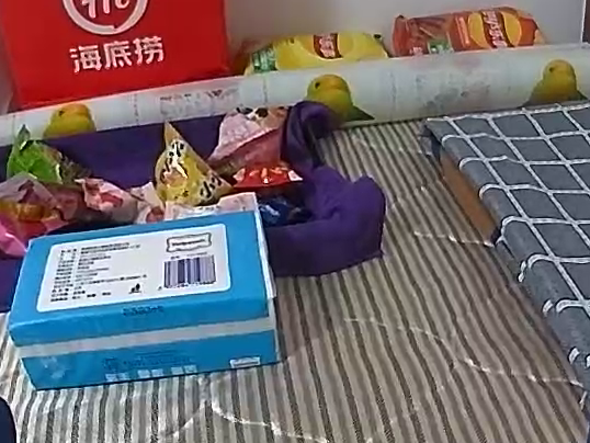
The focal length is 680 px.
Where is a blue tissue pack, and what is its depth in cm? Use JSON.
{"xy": [146, 299], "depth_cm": 36.7}
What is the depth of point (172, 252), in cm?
40.1
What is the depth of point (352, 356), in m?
0.40
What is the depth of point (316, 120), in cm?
61.9
